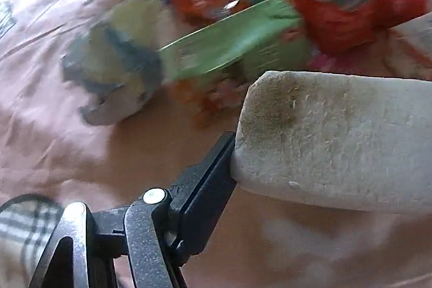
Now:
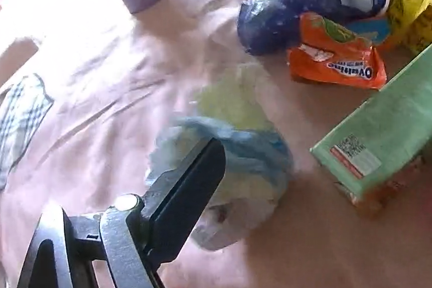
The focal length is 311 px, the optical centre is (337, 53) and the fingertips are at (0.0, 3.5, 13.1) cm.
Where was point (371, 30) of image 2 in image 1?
out of view
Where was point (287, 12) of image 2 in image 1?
out of view
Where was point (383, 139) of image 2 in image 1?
[208, 51]
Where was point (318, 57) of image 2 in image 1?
[198, 3]
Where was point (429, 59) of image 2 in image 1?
[263, 6]
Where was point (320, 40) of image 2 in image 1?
out of view
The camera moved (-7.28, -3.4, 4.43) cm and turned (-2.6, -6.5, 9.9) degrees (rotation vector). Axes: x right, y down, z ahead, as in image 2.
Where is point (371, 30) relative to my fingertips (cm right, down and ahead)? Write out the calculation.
In image 1: out of view, so can't triangulate
Estimated depth ≈ 20.7 cm
Right of the camera = (x − centre x) × depth ÷ focal length = (371 − 337) × 20.7 ÷ 311 = 2.3 cm
Down from the camera = (y − centre y) × depth ÷ focal length = (30 − 53) × 20.7 ÷ 311 = -1.5 cm
From the fingertips = (right, down, depth) − fingertips = (2.3, -1.5, 20.7) − (0.0, 3.5, 13.1) = (2.3, -5.0, 7.6) cm
If I closed now, would that point be between the fingertips? no
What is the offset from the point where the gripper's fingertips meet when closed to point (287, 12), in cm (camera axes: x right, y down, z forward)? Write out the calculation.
In image 1: out of view, so can't triangulate
Estimated depth ≈ 19.7 cm
Right of the camera = (x − centre x) × depth ÷ focal length = (287 − 337) × 19.7 ÷ 311 = -3.2 cm
Down from the camera = (y − centre y) × depth ÷ focal length = (12 − 53) × 19.7 ÷ 311 = -2.6 cm
From the fingertips = (right, down, depth) − fingertips = (-3.2, -2.6, 19.7) − (0.0, 3.5, 13.1) = (-3.2, -6.1, 6.6) cm
If I closed now, would that point be between the fingertips? no
